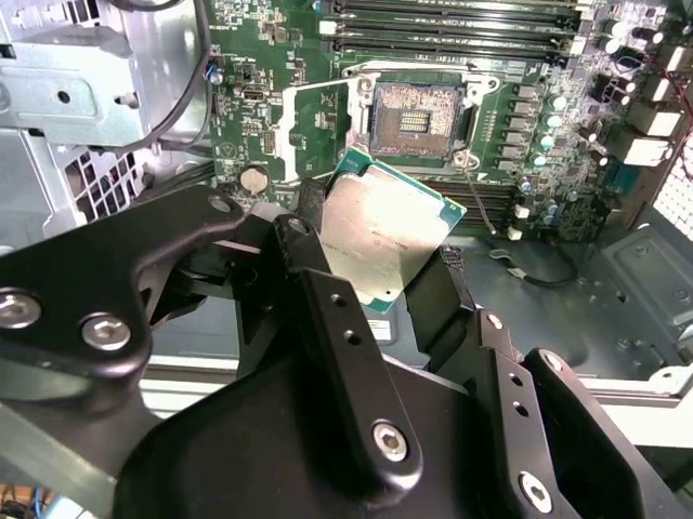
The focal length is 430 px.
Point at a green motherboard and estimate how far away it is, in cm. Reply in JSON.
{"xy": [533, 102], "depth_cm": 28.5}
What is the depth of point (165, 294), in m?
0.101
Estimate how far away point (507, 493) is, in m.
0.065
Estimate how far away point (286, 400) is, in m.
0.070
